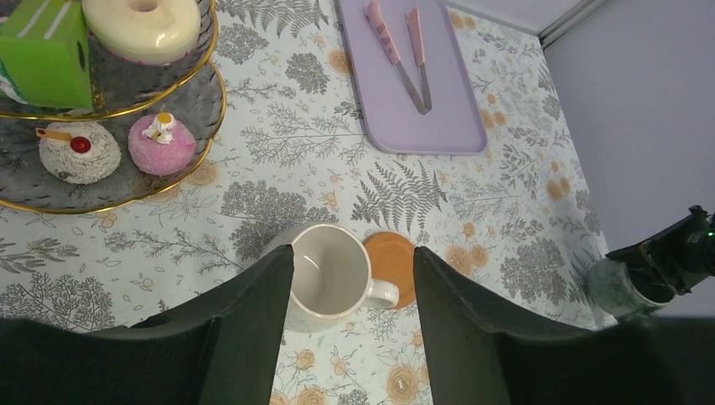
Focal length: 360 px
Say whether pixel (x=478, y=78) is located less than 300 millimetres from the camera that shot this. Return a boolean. false
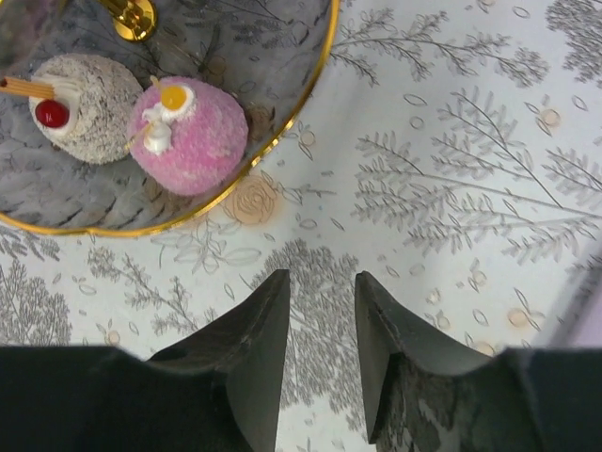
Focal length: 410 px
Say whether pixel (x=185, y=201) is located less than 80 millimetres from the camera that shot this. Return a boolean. false
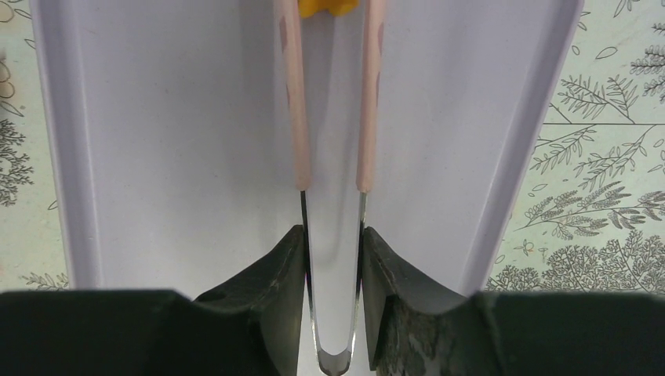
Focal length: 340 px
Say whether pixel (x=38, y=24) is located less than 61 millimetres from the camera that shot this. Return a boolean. false
